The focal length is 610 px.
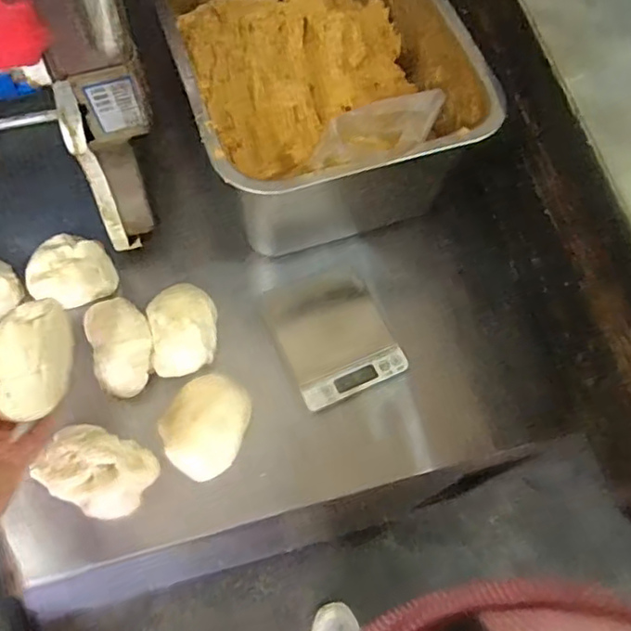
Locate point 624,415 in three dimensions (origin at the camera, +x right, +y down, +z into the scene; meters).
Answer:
(0.245, 0.079, 0.481)

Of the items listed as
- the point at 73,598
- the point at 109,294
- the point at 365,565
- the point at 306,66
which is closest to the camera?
the point at 109,294

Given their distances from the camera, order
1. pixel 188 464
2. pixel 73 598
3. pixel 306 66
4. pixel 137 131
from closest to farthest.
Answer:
pixel 137 131, pixel 188 464, pixel 306 66, pixel 73 598

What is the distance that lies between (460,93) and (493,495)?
1012 millimetres

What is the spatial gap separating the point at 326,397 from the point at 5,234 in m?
0.37

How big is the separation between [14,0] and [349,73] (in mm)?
397

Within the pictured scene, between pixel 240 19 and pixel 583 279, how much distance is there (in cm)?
43.2

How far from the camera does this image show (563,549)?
129.1cm

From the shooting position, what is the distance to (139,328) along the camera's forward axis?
551 mm

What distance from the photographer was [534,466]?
1.33m

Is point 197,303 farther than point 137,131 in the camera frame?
Yes

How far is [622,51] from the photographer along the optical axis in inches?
20.85

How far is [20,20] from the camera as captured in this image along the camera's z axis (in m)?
0.32

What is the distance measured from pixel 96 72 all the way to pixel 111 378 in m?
0.26

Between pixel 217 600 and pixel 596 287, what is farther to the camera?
pixel 217 600

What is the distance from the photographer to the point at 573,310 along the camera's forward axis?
0.53m

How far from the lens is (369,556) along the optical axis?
1.25 metres

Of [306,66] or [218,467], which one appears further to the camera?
[306,66]

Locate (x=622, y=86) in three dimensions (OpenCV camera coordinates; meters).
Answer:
(0.263, -0.196, 0.519)

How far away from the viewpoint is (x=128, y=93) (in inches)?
16.61

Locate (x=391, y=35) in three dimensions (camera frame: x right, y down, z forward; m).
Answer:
(0.082, -0.303, 0.657)

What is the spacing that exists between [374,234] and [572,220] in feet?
0.65

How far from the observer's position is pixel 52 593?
1.11 meters
